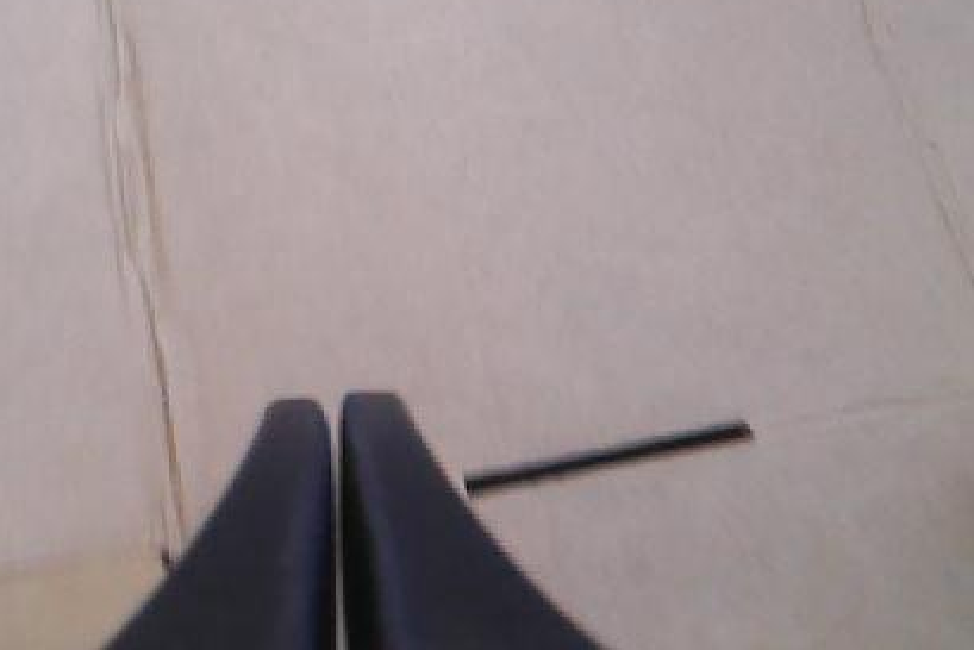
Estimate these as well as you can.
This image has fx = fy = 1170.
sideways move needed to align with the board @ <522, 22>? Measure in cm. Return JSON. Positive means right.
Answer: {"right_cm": 5.4}
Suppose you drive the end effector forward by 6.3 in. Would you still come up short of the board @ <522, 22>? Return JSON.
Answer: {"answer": true}
